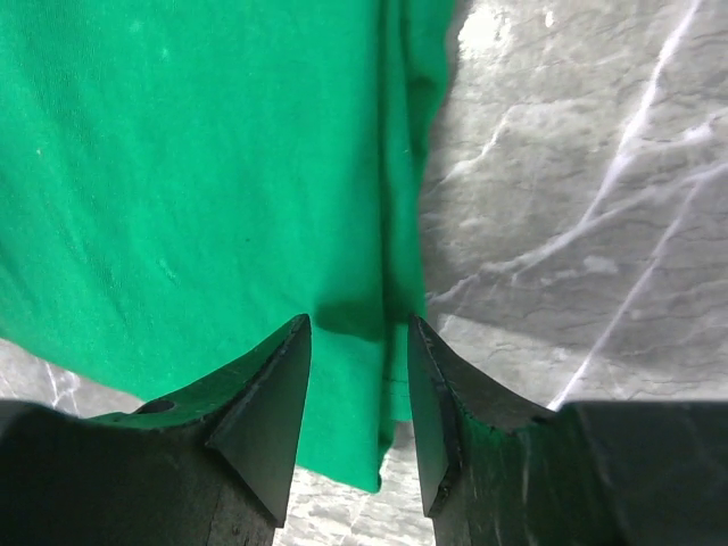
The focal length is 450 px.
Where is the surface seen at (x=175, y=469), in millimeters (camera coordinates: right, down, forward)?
(-24, 24, 53)

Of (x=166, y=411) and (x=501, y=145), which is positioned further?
(x=501, y=145)

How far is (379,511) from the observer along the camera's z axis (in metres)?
0.227

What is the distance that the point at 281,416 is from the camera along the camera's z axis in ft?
0.346

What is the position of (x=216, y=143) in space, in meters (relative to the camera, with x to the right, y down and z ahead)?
(-0.047, -0.038, 0.134)

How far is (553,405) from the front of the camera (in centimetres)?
15.7

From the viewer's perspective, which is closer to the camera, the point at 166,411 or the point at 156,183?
the point at 166,411

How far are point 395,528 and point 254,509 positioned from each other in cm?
17.3

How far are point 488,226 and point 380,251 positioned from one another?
0.034 meters

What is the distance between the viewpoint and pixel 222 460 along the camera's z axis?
67 mm

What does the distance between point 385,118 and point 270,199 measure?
0.044m

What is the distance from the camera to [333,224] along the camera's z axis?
0.432 ft

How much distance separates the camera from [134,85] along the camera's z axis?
0.136 m

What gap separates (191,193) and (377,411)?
0.100m

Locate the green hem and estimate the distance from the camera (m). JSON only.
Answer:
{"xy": [364, 375], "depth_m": 0.158}

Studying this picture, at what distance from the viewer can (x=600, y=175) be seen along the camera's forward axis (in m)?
0.119

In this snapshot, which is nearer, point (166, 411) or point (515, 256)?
point (166, 411)

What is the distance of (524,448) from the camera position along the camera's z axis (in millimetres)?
42
